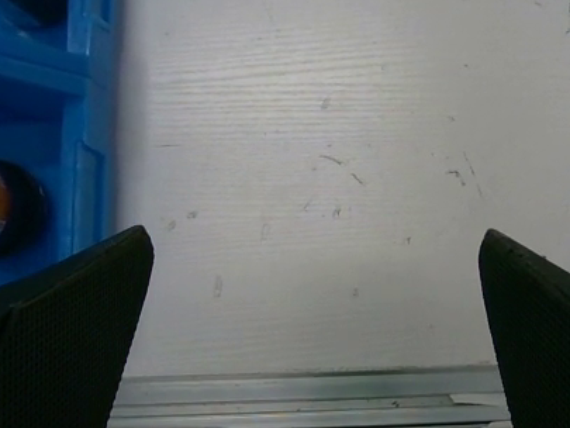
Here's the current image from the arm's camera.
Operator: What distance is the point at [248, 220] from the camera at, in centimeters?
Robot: 38.1 centimeters.
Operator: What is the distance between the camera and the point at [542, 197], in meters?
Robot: 0.360 meters.
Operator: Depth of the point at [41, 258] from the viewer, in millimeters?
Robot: 390 millimeters.
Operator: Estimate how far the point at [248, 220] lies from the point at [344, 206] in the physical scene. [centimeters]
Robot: 6.6 centimeters.
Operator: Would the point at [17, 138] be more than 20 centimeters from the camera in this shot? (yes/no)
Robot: Yes.
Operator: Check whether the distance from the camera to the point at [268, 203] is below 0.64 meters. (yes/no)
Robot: Yes.
